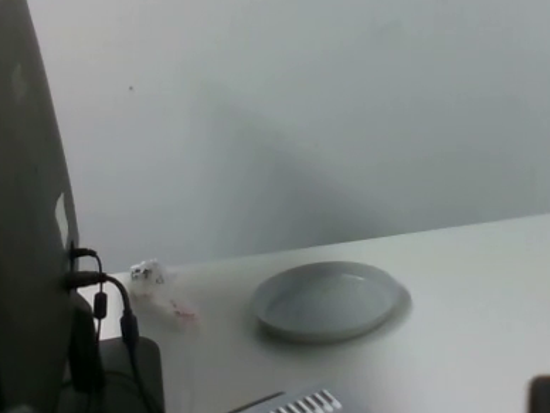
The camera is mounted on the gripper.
(1) closest to cam between the grey dish at pixel (330, 298) and pixel (362, 146)? Answer in a sentence.
Solution: Of the two, the grey dish at pixel (330, 298) and pixel (362, 146), the one nearest the camera is the grey dish at pixel (330, 298).
(2) how far away is pixel (231, 398) from the grey dish at pixel (330, 298)
Answer in a sentence.
Solution: Going straight from the grey dish at pixel (330, 298) to pixel (231, 398) covers 0.180 m.
(3) How far from the camera would you say pixel (459, 162) is? Answer in a sentence.
Solution: The distance from the camera to pixel (459, 162) is 1.084 m.
(4) Please report the distance between the lens and pixel (231, 398). Answer in a sentence.
Solution: The camera sees pixel (231, 398) at a depth of 0.768 m.
(5) So how far is pixel (482, 78) from pixel (102, 115)? Answer in a sentence.
Solution: As the crow flies, pixel (482, 78) to pixel (102, 115) is 0.459 m.
